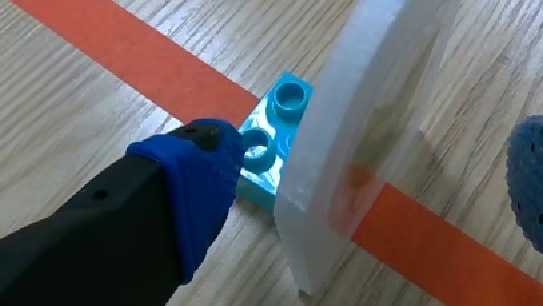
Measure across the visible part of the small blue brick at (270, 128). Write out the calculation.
Real size ≈ 3.5 cm
Opposite edges: (247, 198), (288, 74)
Size in the image = √((288 - 247)² + (198 - 74)²) = 131 px
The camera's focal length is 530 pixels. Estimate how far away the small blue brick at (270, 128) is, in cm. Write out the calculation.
Depth = focal length × real size / size in the image = 530 × 3.5 / 131 = 14.2 cm
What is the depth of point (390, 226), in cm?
14.8
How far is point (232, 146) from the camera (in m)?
0.117
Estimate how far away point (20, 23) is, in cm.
17.0
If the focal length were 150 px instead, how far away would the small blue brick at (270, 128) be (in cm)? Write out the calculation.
Depth = focal length × real size / size in the image = 150 × 3.5 / 131 = 4.0 cm
